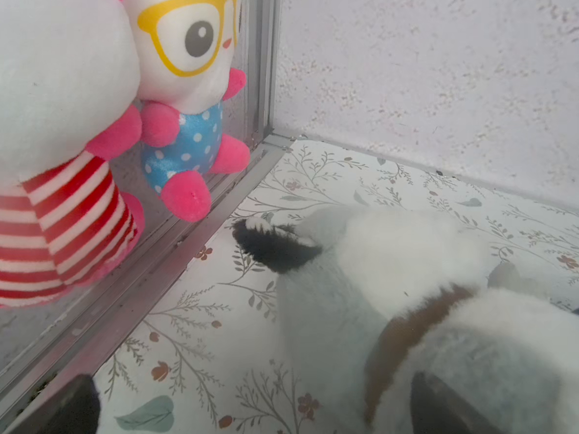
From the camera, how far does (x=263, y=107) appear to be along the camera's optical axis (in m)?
0.47

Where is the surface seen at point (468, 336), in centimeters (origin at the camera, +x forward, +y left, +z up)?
(11.7, -5.9, -3.7)

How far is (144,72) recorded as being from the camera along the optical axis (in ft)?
0.62

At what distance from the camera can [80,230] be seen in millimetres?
157

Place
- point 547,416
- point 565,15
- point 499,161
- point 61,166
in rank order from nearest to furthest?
point 547,416, point 61,166, point 565,15, point 499,161

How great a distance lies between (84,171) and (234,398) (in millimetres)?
148

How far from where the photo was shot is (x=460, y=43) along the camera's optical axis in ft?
1.17

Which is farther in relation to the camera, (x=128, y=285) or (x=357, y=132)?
(x=357, y=132)

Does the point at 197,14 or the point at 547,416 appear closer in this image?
the point at 547,416

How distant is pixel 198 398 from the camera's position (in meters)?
0.20

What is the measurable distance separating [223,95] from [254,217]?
117mm

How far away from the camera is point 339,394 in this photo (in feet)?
0.49

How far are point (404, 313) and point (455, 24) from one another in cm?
33.4

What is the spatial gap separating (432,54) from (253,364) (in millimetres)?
353

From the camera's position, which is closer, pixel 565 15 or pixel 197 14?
pixel 197 14

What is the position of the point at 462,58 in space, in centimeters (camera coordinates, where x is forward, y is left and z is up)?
(36.4, -18.5, 16.0)

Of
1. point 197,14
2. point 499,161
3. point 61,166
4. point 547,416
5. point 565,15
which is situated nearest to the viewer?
point 547,416

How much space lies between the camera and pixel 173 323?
0.760ft

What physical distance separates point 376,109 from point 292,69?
12.5cm

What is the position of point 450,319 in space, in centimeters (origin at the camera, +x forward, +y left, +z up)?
(12.8, -5.8, -3.5)

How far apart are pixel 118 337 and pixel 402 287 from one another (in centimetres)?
19.2

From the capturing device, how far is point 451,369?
11.2cm

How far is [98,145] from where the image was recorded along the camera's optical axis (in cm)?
15.1
